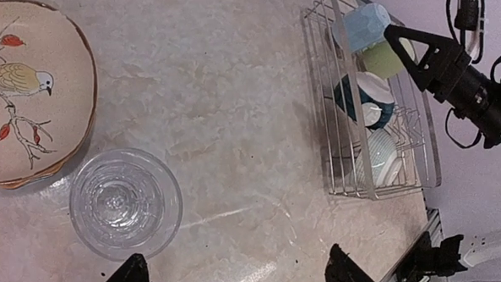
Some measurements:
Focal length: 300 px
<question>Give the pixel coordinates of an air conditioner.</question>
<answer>not found</answer>
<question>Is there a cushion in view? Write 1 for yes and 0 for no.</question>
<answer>0</answer>
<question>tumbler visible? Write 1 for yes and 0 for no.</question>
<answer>1</answer>
